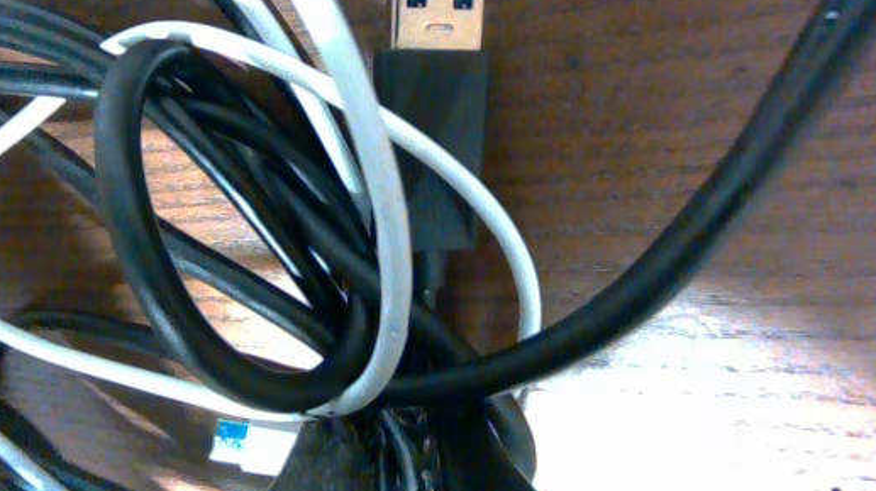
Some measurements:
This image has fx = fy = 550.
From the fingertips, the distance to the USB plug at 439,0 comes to 0.07 m.
